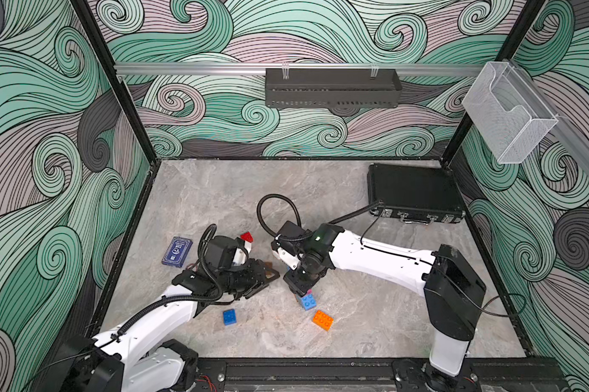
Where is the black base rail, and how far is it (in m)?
(257, 375), 0.771 m
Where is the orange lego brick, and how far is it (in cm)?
(320, 318), 83.2 cm
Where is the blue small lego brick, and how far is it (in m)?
(230, 318), 0.835 m
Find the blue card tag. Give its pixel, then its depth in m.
(176, 254), 0.945 m
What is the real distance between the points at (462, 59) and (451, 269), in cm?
75.1
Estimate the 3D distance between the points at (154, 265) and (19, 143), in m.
0.469
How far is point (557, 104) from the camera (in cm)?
77.7
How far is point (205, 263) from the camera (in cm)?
66.5
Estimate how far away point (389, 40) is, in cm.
91.8
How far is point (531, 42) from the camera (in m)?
0.856
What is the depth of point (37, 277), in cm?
71.2
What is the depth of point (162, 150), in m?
1.248
